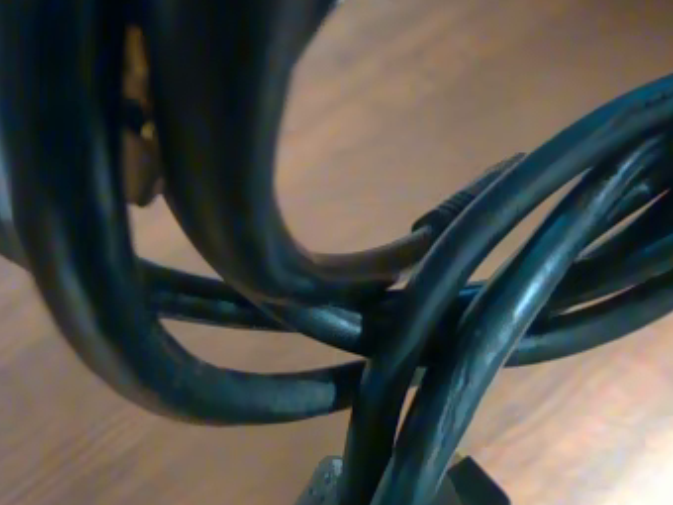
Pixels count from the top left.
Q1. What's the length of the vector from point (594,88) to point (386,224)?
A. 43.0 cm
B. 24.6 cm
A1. B

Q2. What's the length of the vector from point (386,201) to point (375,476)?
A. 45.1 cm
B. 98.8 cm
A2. A

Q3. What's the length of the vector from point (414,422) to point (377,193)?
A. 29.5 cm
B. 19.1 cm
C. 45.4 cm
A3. C

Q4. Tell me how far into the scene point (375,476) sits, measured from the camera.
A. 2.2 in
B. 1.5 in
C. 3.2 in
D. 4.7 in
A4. C

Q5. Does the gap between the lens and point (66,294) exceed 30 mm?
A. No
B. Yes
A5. B

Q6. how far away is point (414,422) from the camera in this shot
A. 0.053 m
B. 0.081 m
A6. B

